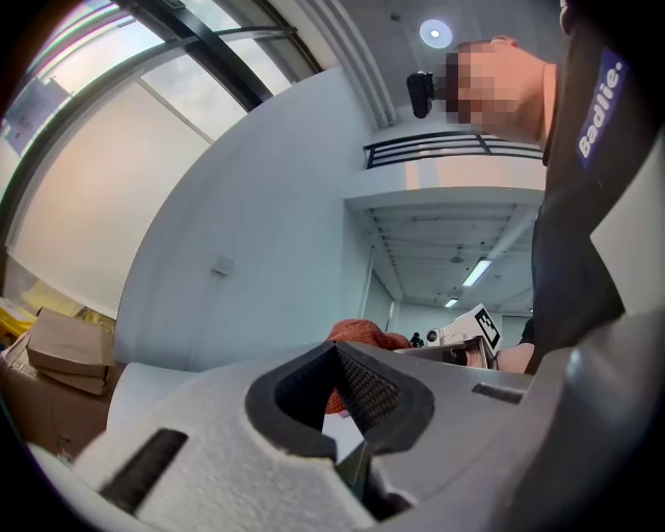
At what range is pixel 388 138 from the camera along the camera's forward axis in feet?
6.81

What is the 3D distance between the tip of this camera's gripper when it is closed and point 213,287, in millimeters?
765

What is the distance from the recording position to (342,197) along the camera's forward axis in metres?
1.55

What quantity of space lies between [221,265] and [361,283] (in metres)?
1.71

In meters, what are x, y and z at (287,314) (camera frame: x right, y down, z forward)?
(-0.317, 0.329, 1.018)

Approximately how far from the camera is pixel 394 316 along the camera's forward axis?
4604 millimetres

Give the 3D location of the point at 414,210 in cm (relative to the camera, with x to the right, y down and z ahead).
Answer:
(97.0, -67.6, 172.4)

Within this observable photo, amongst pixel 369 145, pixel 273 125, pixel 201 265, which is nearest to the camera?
pixel 201 265

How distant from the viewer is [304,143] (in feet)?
3.41

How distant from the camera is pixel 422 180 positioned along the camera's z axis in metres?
1.21

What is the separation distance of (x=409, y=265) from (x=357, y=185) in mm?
2058

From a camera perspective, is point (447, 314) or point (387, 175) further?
point (447, 314)

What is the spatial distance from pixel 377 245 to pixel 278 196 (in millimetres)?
1840

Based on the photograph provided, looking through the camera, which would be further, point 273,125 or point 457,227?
point 457,227

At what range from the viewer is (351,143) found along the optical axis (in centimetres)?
168.5

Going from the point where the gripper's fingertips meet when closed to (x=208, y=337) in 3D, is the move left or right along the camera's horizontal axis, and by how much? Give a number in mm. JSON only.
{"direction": "left", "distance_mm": 601}

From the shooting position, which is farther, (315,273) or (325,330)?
(325,330)

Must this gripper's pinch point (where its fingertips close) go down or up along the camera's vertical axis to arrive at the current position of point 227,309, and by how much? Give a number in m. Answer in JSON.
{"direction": "down", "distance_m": 0.161}

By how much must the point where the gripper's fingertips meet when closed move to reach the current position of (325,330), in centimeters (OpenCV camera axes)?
(-8.6, 56.5, 131.6)

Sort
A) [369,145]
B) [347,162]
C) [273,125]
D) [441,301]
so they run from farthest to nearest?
[441,301], [369,145], [347,162], [273,125]

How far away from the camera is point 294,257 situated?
1.05 m

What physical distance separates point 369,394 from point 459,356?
0.12m

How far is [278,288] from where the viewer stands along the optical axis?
95.5 centimetres

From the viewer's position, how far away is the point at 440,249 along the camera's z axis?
221.4 cm

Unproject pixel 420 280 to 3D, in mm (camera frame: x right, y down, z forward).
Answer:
(2002, 326, 3366)

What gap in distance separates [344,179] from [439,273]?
2668mm

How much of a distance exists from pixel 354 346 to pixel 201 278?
76.6cm
